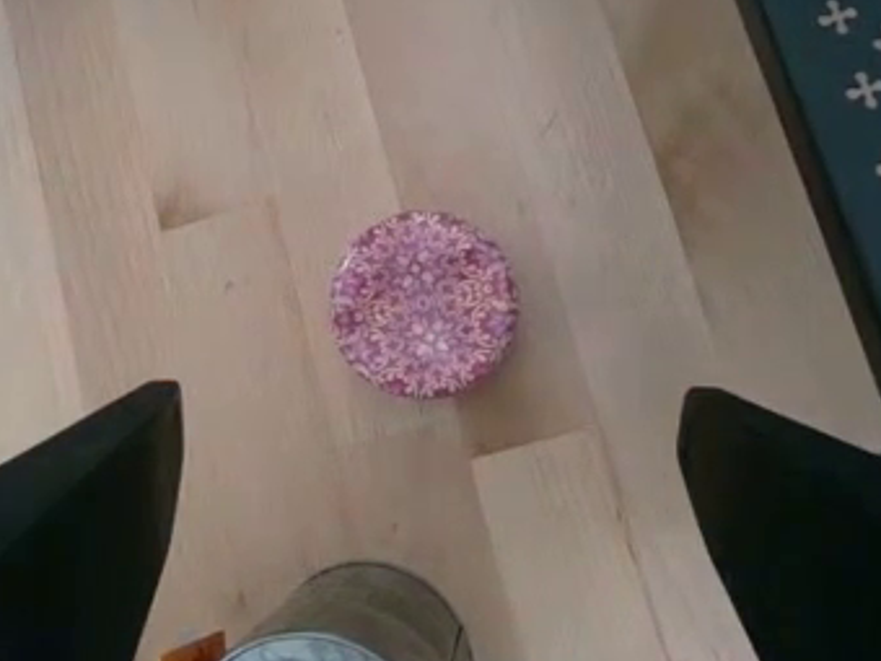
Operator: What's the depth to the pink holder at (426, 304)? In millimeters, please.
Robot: Maybe 273mm.
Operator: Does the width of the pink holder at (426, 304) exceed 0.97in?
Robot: Yes.
